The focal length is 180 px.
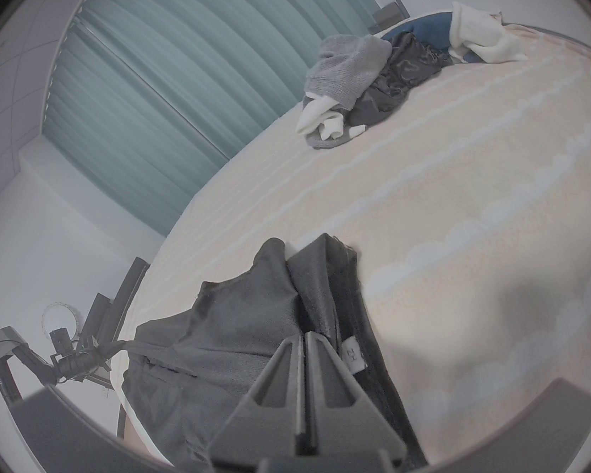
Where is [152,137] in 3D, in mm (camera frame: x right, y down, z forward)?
(-1332, -926, 1325)

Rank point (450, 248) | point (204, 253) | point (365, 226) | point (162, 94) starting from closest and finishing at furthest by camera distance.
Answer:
point (450, 248) < point (365, 226) < point (204, 253) < point (162, 94)

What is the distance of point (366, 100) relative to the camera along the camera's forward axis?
0.690 ft

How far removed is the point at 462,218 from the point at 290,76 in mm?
1559

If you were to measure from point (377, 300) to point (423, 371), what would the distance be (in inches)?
1.92

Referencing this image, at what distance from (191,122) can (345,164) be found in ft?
5.53

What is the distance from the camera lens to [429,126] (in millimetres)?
160

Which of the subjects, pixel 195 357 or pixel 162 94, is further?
pixel 162 94

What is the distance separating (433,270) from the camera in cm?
9.2

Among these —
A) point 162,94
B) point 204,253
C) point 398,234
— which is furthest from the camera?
point 162,94

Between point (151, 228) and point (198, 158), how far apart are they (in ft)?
4.48

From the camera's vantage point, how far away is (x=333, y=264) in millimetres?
121

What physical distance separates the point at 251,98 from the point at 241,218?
1.38 m

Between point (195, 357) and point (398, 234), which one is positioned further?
point (195, 357)

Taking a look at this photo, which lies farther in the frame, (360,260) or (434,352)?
(360,260)

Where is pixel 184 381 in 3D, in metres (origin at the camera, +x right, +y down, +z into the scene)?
(-0.130, 0.166, 0.156)

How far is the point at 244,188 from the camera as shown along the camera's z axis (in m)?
0.47

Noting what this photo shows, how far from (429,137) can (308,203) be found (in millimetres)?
155

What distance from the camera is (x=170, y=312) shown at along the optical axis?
1.064 feet

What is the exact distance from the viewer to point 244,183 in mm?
500

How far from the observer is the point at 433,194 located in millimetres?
118

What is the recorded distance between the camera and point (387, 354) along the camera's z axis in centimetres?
8.2

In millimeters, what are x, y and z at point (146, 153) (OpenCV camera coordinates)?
(-1467, -822, 1424)
